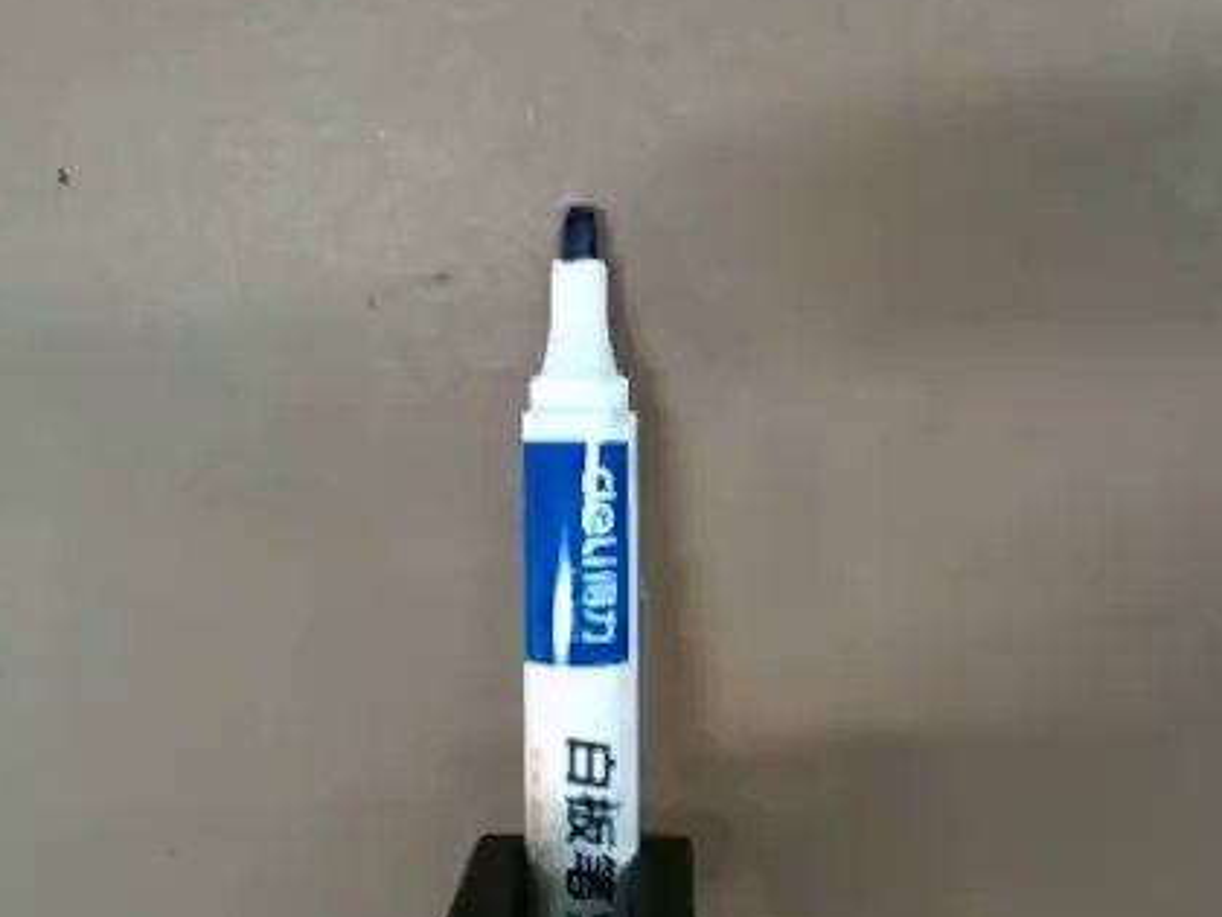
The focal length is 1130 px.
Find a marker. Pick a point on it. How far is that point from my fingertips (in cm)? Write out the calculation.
Where the fingertips would meet: pixel (585, 897), depth ≈ 15.6 cm
Marker: pixel (577, 420), depth ≈ 14.2 cm
Forward = object depth − fingertip depth = 14.2 − 15.6 = -1.4 cm
Right of the fingertips ≈ 0.0 cm
Down from the fingertips ≈ -6.4 cm
Distance = √(forward² + right² + down²) = √((-1.4)² + 0.0² + (-6.4)²) = 6.6 cm
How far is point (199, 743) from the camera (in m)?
0.175
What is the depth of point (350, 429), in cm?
15.8
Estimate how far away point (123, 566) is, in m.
0.170
